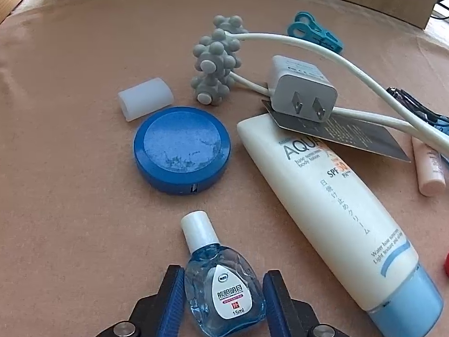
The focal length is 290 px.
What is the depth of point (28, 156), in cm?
14.1
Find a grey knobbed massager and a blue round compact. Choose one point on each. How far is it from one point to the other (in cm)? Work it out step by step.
Grey knobbed massager: at (216, 62), depth ≈ 13.7 cm
Blue round compact: at (182, 149), depth ≈ 14.0 cm
Gap across the image ≈ 4.9 cm
Depth gap = 14.0 - 13.7 = 0.3 cm
Total distance = √(gap across the image² + depth gap²) = √(4.9² + 0.3²) = 4.9 cm
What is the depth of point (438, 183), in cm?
15.2
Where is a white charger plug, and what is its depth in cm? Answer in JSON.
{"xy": [302, 87], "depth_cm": 14.5}
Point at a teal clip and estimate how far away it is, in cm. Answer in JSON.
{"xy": [314, 31], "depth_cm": 20.6}
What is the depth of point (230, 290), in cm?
11.1
